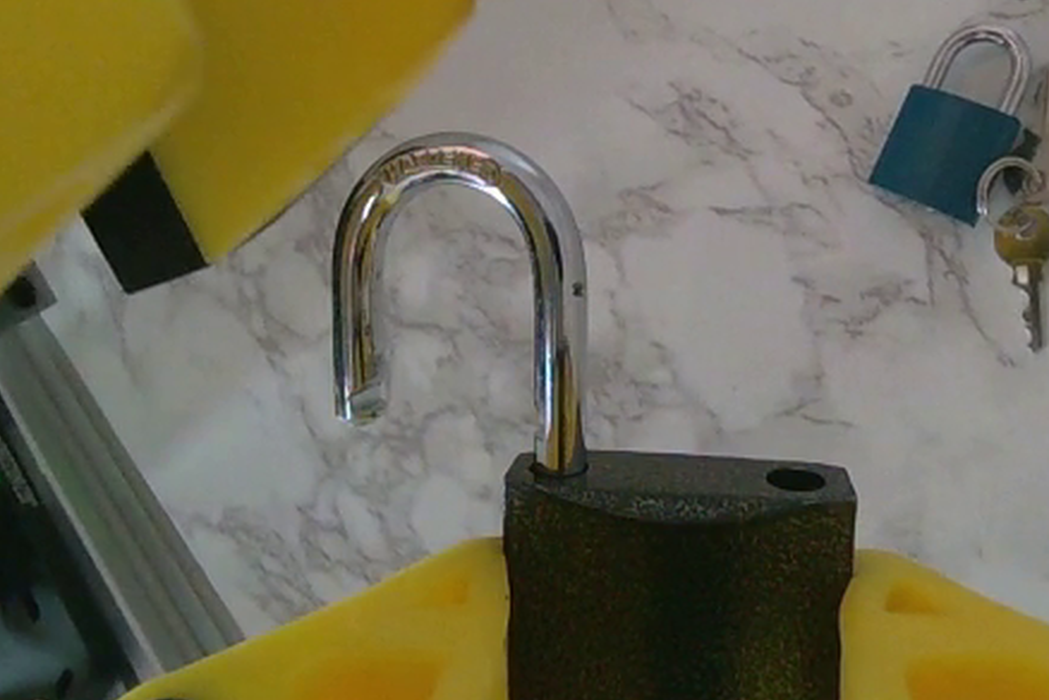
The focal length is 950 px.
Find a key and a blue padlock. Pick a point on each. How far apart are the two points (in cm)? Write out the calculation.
Key: at (1028, 231), depth ~ 19.7 cm
Blue padlock: at (947, 137), depth ~ 19.9 cm
Difference across the image ~ 2.6 cm
Depth difference = 19.9 - 19.7 = 0.2 cm
Total distance = sqrt(difference across the image**2 + depth difference**2) = sqrt(2.6**2 + 0.2**2) = 2.6 cm
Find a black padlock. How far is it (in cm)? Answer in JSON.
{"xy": [676, 581], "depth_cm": 8.0}
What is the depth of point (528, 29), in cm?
27.4
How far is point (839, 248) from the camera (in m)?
0.22
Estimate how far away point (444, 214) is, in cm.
27.9
